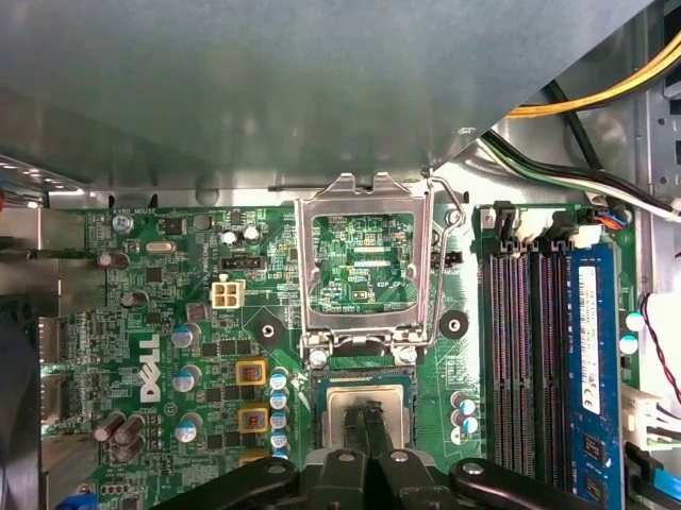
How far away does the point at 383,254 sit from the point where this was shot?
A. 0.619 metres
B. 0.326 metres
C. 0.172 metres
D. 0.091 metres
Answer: C
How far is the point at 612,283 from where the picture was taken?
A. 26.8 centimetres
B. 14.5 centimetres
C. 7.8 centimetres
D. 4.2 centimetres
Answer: B
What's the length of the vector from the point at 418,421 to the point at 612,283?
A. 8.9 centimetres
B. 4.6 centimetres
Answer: A
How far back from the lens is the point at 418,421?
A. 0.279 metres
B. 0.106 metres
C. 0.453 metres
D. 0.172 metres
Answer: D
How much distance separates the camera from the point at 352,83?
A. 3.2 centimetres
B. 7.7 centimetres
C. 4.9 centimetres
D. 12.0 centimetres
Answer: B
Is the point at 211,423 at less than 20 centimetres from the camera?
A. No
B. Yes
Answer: B
